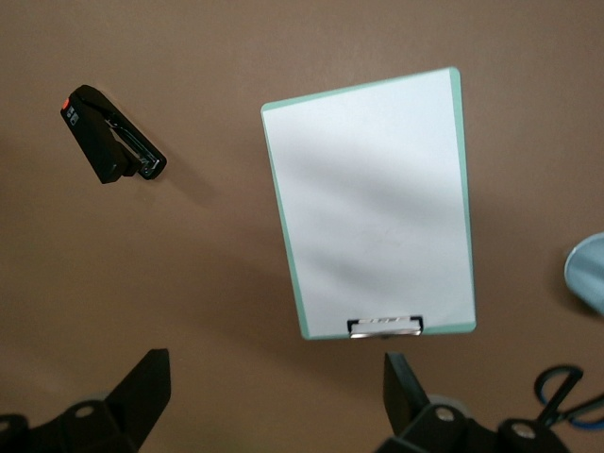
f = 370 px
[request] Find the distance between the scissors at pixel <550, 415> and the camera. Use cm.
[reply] Looks like 45.2 centimetres.
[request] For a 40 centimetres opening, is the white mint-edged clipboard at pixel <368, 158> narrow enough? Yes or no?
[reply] yes
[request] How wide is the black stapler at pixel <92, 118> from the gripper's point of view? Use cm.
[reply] 11.3 centimetres, roughly.
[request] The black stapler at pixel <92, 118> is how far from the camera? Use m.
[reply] 0.419 metres.
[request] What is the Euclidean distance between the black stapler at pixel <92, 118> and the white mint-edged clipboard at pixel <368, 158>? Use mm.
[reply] Somewhere around 322 millimetres.
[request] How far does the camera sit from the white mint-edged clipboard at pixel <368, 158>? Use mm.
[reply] The camera is 422 millimetres from the white mint-edged clipboard at pixel <368, 158>.
